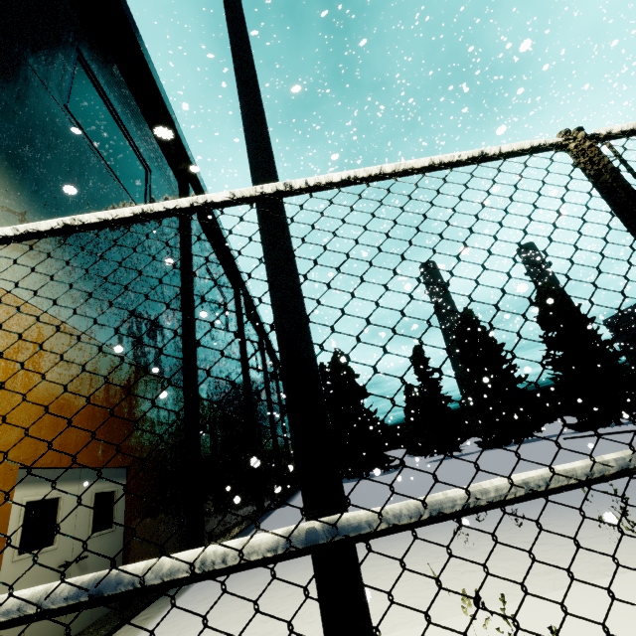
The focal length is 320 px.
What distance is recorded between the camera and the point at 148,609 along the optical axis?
5.93m

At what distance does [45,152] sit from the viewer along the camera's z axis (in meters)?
6.41

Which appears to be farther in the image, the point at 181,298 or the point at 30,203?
the point at 181,298

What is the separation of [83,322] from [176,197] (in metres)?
9.83

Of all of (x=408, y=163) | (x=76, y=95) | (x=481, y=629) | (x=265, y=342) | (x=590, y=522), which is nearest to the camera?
(x=408, y=163)

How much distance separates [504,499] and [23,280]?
706 centimetres

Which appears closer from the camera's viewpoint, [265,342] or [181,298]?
[181,298]

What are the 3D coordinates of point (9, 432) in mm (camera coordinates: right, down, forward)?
(-4408, 1640, 4543)

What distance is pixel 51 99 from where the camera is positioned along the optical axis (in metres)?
6.92

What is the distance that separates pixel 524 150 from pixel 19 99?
8570 mm

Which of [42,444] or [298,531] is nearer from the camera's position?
[298,531]

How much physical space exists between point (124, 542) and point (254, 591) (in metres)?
3.16

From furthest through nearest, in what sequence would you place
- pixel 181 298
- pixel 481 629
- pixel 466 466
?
1. pixel 466 466
2. pixel 181 298
3. pixel 481 629

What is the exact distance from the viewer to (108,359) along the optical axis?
7.18 metres

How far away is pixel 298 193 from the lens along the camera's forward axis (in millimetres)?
1745

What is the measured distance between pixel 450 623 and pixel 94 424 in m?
6.63

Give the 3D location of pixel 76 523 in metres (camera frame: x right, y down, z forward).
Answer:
(-4.24, 3.60, 5.58)

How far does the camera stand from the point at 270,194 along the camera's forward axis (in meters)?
1.71

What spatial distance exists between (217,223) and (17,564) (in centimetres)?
1623

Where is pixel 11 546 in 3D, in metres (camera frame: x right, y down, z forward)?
(-1.01, 0.75, 1.04)

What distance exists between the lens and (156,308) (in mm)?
10164

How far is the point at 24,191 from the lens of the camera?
5676 mm

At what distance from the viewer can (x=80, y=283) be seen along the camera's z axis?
6727mm
